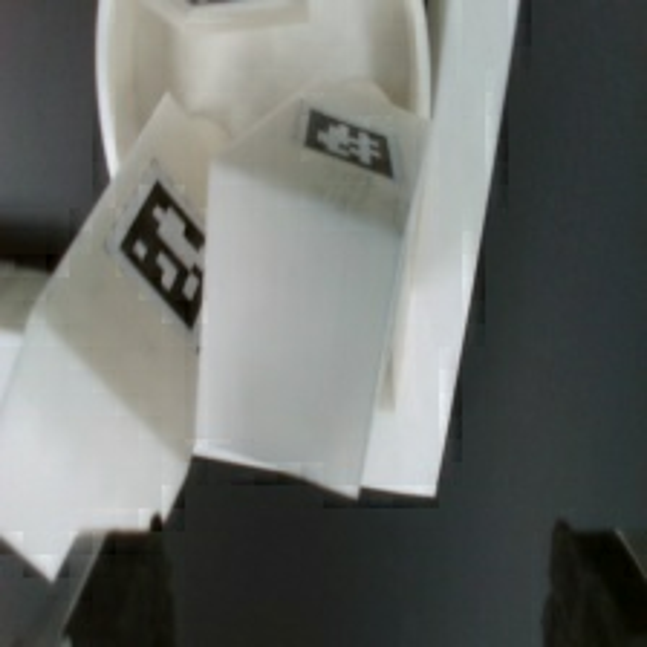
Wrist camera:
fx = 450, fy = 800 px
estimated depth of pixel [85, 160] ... 17 centimeters.
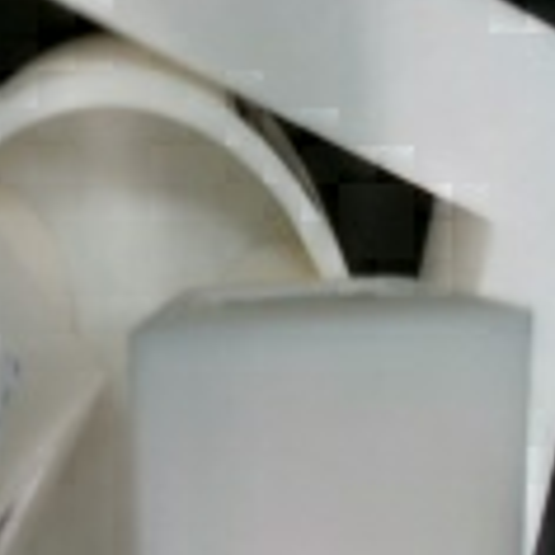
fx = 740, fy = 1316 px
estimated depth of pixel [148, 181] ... 15 centimeters.
